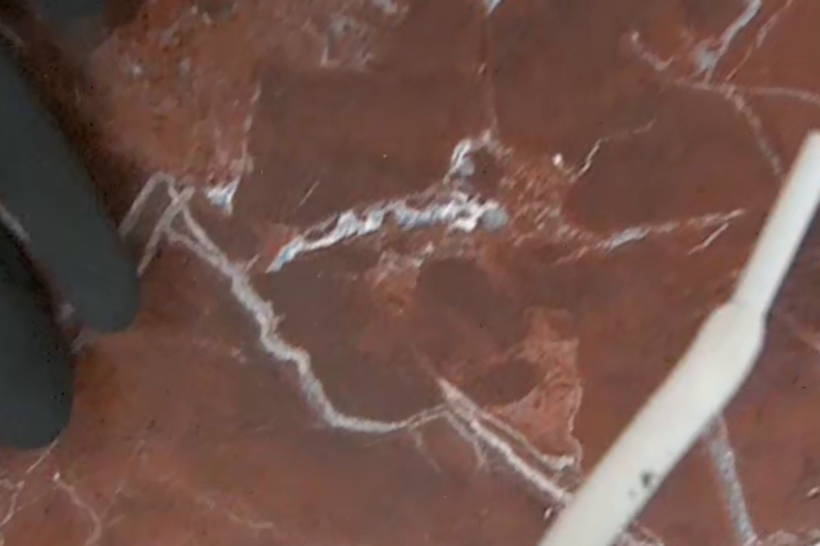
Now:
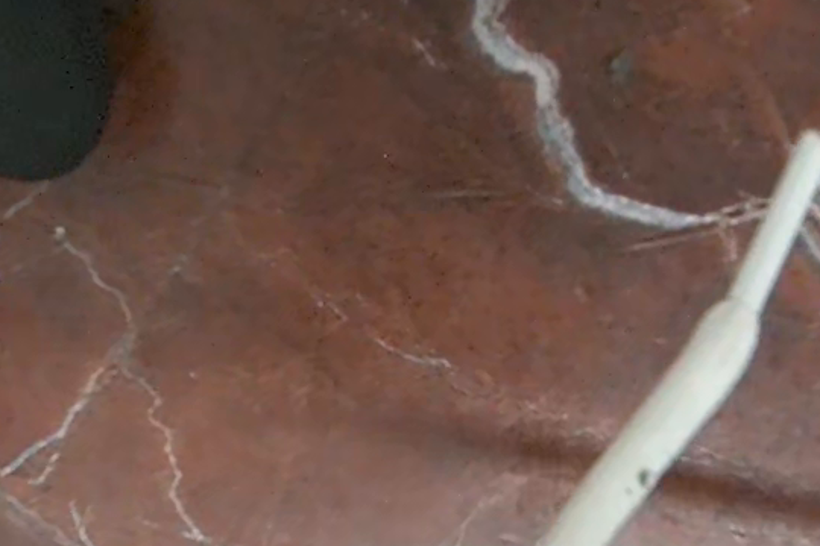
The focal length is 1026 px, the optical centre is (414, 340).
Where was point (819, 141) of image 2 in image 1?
[454, 374]
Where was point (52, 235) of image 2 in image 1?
[52, 479]
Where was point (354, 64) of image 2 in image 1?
[202, 366]
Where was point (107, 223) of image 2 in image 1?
[80, 468]
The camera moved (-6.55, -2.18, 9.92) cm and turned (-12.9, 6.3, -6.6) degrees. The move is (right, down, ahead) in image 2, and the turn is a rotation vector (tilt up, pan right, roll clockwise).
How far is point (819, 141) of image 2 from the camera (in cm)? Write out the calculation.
Match in image 1: (454, 374)
Lens distortion: small, but non-square pixels can throw off triangulation
Estimated depth ≈ 13.0 cm
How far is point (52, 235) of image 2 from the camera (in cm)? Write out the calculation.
Match in image 1: (52, 479)
Lens distortion: small, but non-square pixels can throw off triangulation
Estimated depth ≈ 13.7 cm
